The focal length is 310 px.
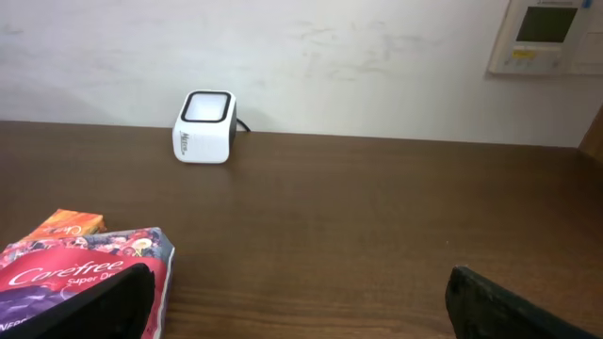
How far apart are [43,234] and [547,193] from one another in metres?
0.659

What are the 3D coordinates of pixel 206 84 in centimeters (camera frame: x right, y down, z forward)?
(-17.8, -16.3, 59.2)

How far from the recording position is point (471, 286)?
0.268 ft

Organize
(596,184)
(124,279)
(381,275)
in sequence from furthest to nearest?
(596,184) → (381,275) → (124,279)

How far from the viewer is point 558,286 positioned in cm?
30.9

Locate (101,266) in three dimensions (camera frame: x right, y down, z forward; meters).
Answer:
(-0.155, 0.077, 0.238)

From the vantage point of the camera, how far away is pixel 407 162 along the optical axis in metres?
0.537

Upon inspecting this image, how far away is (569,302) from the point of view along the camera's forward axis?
0.293 metres

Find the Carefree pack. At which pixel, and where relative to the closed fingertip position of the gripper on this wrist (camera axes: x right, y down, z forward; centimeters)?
[81, 268], offset (-16.8, 4.3, 14.0)

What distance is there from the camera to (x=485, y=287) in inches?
3.01

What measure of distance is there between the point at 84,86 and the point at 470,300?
2.394ft

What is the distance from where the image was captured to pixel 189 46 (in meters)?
0.559

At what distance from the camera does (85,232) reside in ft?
1.047

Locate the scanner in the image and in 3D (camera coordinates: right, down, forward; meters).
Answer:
(204, 127), at (-0.148, -0.065, 0.483)

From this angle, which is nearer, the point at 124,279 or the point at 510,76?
the point at 124,279

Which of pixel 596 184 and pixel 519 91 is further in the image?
pixel 519 91

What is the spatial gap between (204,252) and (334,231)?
15.1 cm

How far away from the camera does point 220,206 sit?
40.7 centimetres

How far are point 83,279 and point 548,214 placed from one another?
1.772 ft
